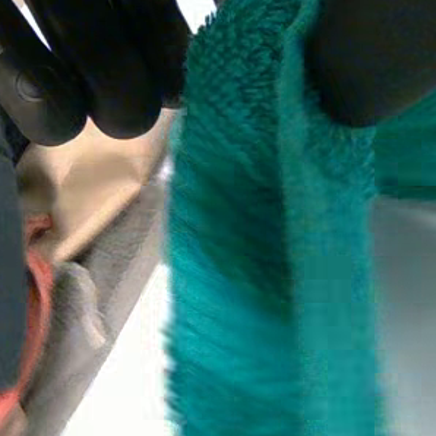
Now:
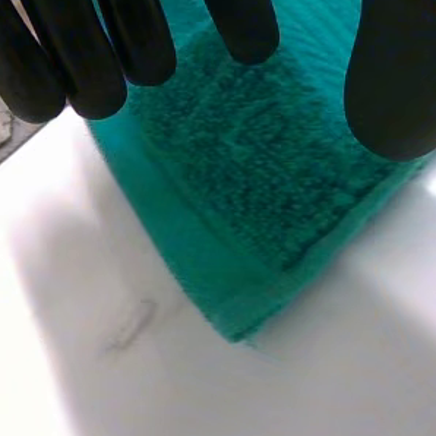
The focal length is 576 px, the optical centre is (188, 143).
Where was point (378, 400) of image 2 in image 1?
out of view
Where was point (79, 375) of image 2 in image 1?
out of view
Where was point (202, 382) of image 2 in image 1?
out of view
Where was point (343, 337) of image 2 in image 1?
out of view
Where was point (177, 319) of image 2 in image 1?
out of view
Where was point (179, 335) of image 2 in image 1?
out of view
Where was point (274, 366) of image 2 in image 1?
out of view
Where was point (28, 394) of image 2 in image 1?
out of view
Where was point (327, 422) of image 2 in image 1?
out of view
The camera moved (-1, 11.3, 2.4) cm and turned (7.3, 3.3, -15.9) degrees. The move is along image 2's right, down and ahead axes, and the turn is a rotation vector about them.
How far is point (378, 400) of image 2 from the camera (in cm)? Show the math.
In image 1: out of view, so can't triangulate
Depth by eye ≈ 10.4 cm
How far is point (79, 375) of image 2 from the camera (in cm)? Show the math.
In image 1: out of view, so can't triangulate
Depth by eye ≈ 13.8 cm
